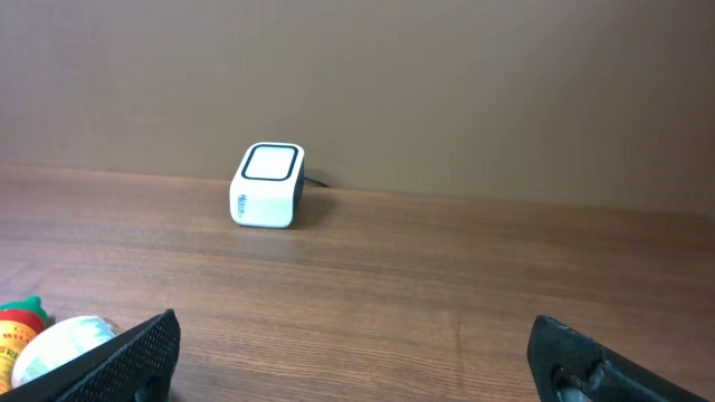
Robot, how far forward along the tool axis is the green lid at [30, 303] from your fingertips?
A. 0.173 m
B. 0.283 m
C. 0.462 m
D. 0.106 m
A. 0.173 m
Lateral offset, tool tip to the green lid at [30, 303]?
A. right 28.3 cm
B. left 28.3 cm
B. left 28.3 cm
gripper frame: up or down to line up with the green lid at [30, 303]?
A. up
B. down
B. down
